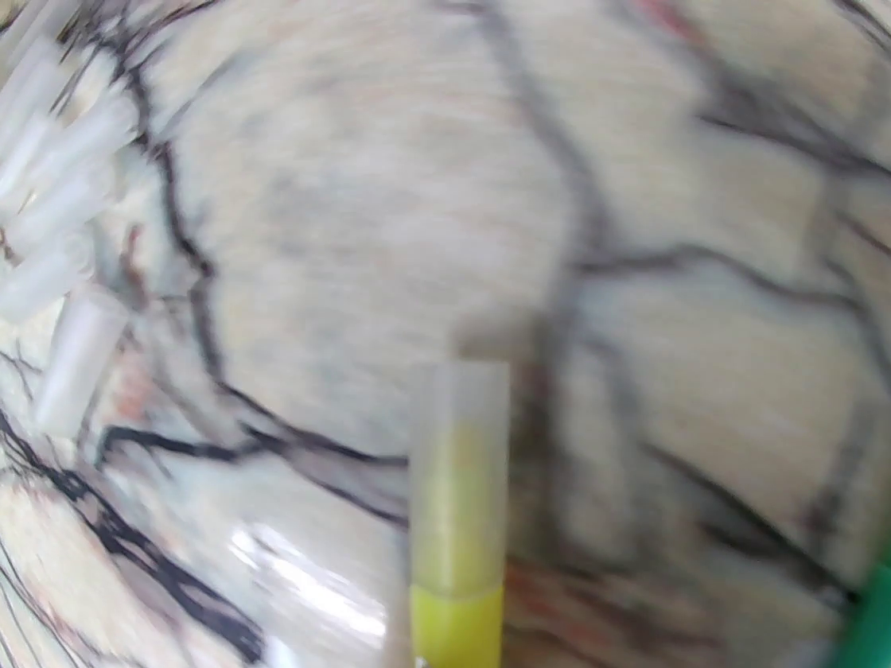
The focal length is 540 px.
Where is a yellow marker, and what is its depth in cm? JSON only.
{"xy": [461, 436], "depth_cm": 8.1}
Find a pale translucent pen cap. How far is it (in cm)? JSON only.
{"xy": [461, 400], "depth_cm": 8.2}
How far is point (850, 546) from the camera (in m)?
0.082
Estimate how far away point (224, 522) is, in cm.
10.3
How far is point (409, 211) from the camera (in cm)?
9.2
